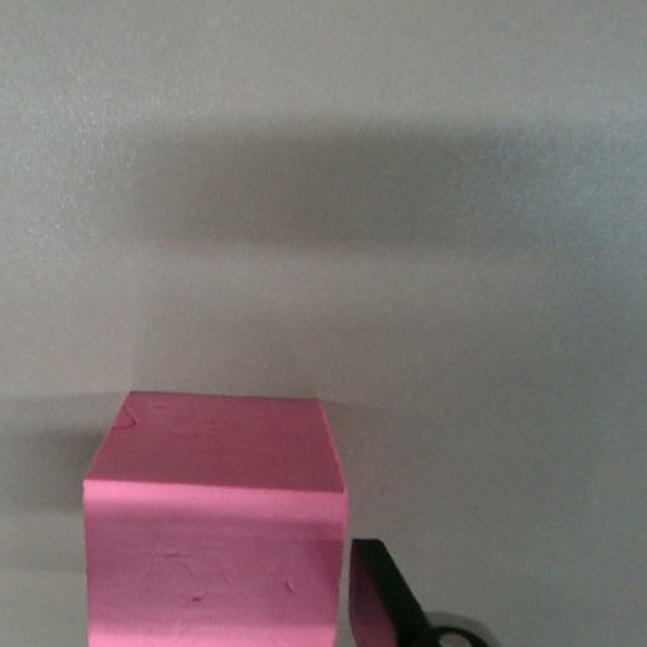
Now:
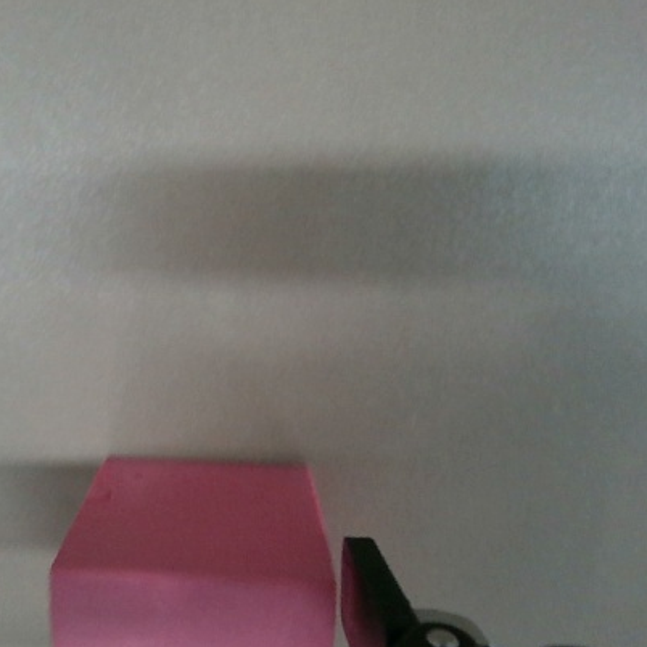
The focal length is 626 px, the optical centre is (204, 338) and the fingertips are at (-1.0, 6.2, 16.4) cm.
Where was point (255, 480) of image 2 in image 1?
[270, 413]
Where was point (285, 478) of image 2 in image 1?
[299, 411]
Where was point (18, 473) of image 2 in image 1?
[41, 418]
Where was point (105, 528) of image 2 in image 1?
[131, 452]
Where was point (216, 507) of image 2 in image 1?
[234, 435]
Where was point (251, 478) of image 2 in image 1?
[267, 412]
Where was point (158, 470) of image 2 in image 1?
[179, 403]
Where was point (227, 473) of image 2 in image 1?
[244, 408]
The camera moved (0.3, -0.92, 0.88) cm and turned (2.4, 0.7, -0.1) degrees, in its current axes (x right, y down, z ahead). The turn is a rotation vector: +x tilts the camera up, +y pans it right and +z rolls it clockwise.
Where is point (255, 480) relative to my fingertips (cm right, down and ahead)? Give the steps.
Same point in image 1: (270, 413)
Lens distortion: small
Corrected for the turn = (270, 413) rotated by (-2.4, -0.7, 0.1) degrees = (262, 440)
Parallax in y = 440 − 480 = -40 px
Pixels from centre = 440 − 338 = 102 px
Depth = (focal length × move down − pixels from centre × move ahead) / parallax = (626 × (-0.92) − 102 × 0.88) / (-40) = (-575.92 − 89.76) / (-40) = -665.68 / (-40) = 16.6 cm
Right of the camera = (x − centre x) × depth / focal length = (255 − 204) × 16.6 / 626 = 1.4 cm
Down from the camera = (y − centre y) × depth / focal length = (480 − 338) × 16.6 / 626 = 3.8 cm
Offset = (right, down, depth) − fingertips = (1.4, 3.8, 16.6) − (-1.0, 6.2, 16.4) = (2.4, -2.4, 0.2) cm
Between the fingers? no
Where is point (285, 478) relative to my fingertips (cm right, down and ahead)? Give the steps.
Same point in image 1: (299, 411)
Lens distortion: small
Corrected for the turn = (299, 411) rotated by (-2.4, -0.7, 0.1) degrees = (292, 438)
Parallax in y = 438 − 478 = -40 px
Pixels from centre = 438 − 338 = 100 px
Depth = (focal length × move down − pixels from centre × move ahead) / parallax = (626 × (-0.92) − 100 × 0.88) / (-40) = (-575.92 − 88) / (-40) = -663.92 / (-40) = 16.6 cm
Right of the camera = (x − centre x) × depth / focal length = (285 − 204) × 16.6 / 626 = 2.1 cm
Down from the camera = (y − centre y) × depth / focal length = (478 − 338) × 16.6 / 626 = 3.7 cm
Offset = (right, down, depth) − fingertips = (2.1, 3.7, 16.6) − (-1.0, 6.2, 16.4) = (3.1, -2.5, 0.2) cm
Between the fingers? no
